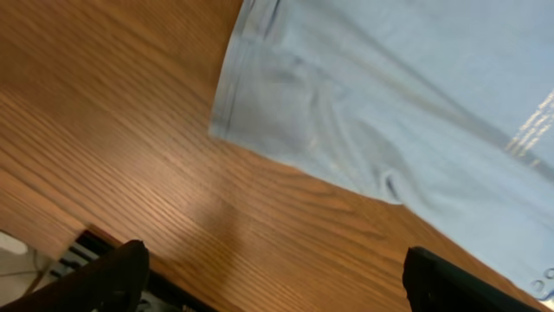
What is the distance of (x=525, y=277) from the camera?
0.327 meters

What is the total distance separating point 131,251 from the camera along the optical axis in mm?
85

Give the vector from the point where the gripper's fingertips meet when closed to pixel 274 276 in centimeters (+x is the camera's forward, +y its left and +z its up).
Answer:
(22.4, 0.3, -10.3)

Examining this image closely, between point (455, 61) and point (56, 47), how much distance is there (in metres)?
0.332

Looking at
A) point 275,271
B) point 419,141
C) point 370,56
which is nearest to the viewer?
point 370,56

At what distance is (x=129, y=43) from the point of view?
0.227 metres

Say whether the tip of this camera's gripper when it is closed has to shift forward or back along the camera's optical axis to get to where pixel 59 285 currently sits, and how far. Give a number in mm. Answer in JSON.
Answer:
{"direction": "back", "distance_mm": 32}

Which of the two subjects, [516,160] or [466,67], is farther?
[516,160]

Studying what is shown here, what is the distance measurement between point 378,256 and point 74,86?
1.124 feet

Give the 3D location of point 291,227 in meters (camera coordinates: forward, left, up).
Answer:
(0.297, -0.014, -0.074)

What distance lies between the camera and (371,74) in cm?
24.0

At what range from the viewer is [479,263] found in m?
0.319

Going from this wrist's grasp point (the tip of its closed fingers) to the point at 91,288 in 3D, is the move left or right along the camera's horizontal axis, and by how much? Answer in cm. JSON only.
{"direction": "left", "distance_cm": 4.4}

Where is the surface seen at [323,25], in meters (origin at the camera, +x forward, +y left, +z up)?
(0.225, -0.036, 0.105)

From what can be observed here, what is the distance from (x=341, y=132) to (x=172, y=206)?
0.182 m

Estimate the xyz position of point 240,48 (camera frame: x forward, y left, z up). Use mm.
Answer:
(230, 31, 89)

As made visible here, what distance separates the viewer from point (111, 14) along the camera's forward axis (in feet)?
0.718

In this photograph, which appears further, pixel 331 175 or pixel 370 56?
pixel 331 175

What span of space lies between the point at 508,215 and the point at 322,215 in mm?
198

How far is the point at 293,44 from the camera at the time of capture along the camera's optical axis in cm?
23.0

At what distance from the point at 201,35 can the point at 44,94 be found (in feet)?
0.481

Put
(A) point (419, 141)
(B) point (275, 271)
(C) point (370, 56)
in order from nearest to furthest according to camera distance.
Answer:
(C) point (370, 56), (A) point (419, 141), (B) point (275, 271)

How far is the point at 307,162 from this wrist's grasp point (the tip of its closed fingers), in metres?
0.178

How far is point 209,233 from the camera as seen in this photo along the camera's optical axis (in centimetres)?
29.6

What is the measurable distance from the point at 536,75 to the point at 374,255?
22.6 cm

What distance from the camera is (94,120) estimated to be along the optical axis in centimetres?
24.9

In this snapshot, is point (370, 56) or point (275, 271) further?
point (275, 271)
